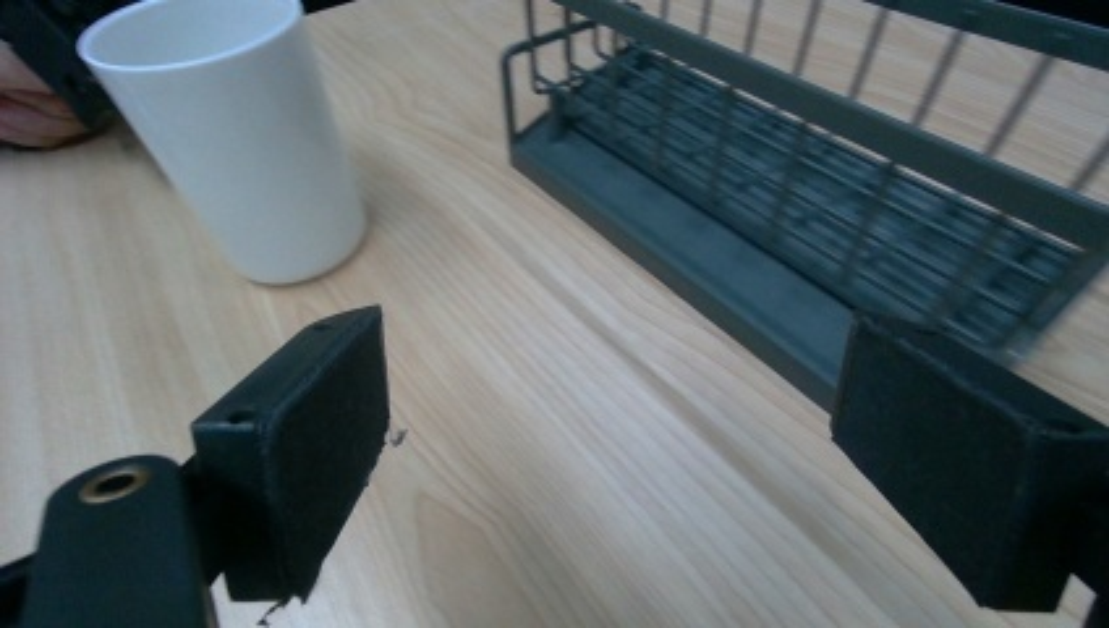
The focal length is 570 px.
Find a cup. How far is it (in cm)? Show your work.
Pixel: (231, 139)
Opposite edges: (167, 179), (319, 71)
Apparent size = sqrt((319 - 167)**2 + (179 - 71)**2) = 186 px
Actual size ~ 7.0 cm
Depth = focal length * actual size / apparent size = 570 * 7.0 / 186 = 21.5 cm
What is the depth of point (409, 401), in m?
0.21
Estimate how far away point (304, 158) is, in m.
0.22
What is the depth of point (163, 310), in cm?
24.7
